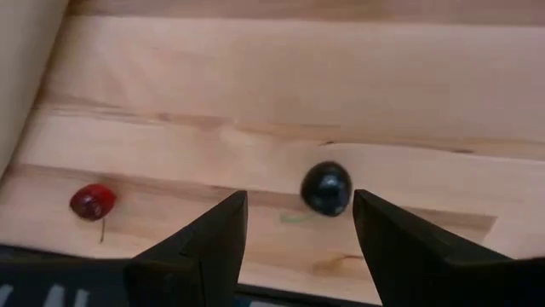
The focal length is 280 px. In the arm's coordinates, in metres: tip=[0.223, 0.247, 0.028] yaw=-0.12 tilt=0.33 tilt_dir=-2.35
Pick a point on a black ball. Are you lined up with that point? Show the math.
Black ball: pixel (326, 187)
Going straight down, the gripper lands at: (314, 148)
Offset right in the image: about 0.008 m
Offset up in the image: about -0.009 m
Image right, in the arm's axes = (cos(yaw), sin(yaw)) = (cos(-0.12), sin(-0.12)) = (0.993, -0.120)
Image up, in the arm's axes = (-sin(yaw), cos(yaw)) = (0.120, 0.993)
Move = offset right * image right + offset up * image up = 0.008 * (0.993, -0.120) + (-0.009) * (0.120, 0.993) = (0.007, -0.010) m
New position = tip + move = (0.223, 0.247) + (0.007, -0.010) = (0.230, 0.237) m
Distance to move = sqrt(0.007^2 + (-0.010)^2) = 0.012 m
Lined up (within 0.02 m)? 0.012 < 0.02, so yes
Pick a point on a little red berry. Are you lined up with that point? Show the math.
Little red berry: pixel (94, 199)
Going straight down, the gripper lands at: (314, 148)
Offset right in the image: about -0.126 m
Offset up in the image: about -0.039 m
Image right, in the arm's axes = (cos(yaw), sin(yaw)) = (cos(-0.12), sin(-0.12)) = (0.993, -0.120)
Image up, in the arm's axes = (-sin(yaw), cos(yaw)) = (0.120, 0.993)
Move = offset right * image right + offset up * image up = -0.126 * (0.993, -0.120) + (-0.039) * (0.120, 0.993) = (-0.130, -0.024) m
New position = tip + move = (0.223, 0.247) + (-0.130, -0.024) = (0.093, 0.223) m
Distance to move = sqrt((-0.130)^2 + (-0.024)^2) = 0.132 m
Lined up (within 0.02 m)? 0.132 >= 0.02, so no
